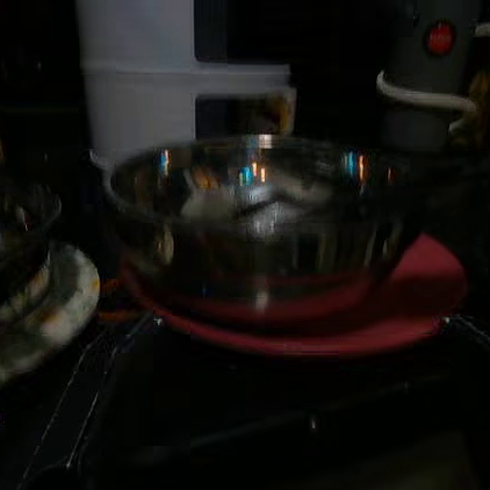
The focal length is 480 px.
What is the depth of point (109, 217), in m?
0.233
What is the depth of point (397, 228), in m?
0.212
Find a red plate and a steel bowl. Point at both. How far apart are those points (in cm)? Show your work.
Red plate: at (402, 312), depth ~ 26.0 cm
Steel bowl: at (266, 240), depth ~ 19.0 cm
Difference in the image plane ~ 8.2 cm
Depth difference = 26.0 - 19.0 = 7.0 cm
Total distance = sqrt(difference in the image plane**2 + depth difference**2) = sqrt(8.2**2 + 7.0**2) = 10.8 cm
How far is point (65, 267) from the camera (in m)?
0.277
